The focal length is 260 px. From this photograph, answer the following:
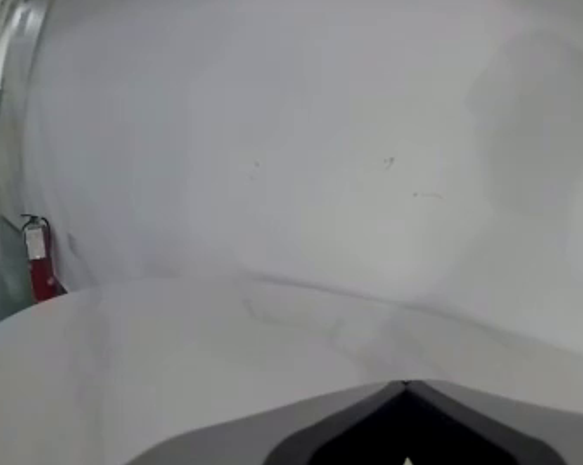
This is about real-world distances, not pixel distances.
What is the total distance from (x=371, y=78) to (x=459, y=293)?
0.38 meters

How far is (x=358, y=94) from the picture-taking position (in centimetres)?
38.4

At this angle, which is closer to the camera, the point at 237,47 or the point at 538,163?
the point at 538,163

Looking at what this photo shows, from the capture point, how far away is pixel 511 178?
0.28 metres

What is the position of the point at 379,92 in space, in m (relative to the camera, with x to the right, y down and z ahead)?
(0.123, -0.222, 0.367)

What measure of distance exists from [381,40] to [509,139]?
25.5 cm

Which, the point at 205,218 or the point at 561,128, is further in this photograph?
the point at 205,218

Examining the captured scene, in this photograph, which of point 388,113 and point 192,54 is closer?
point 388,113

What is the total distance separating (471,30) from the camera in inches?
10.97

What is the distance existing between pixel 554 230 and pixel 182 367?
50.2 cm

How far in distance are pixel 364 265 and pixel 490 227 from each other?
21.3 centimetres

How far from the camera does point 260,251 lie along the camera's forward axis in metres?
0.51

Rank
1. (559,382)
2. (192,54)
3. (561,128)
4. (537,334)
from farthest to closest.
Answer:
1. (192,54)
2. (537,334)
3. (561,128)
4. (559,382)

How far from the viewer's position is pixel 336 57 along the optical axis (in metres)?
0.39

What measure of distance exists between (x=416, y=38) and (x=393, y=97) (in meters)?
0.10

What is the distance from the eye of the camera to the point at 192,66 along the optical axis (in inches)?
21.58

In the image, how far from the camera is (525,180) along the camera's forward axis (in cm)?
27.3

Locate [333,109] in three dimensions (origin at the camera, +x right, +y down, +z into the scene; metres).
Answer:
(0.058, -0.201, 0.409)

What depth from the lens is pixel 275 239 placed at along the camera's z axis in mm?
492

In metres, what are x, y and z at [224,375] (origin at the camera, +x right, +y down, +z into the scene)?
(-0.066, 0.124, 0.223)

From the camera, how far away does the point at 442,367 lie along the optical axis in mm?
244

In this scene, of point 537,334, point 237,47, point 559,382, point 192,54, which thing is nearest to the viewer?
point 559,382

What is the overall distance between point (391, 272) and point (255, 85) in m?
0.42
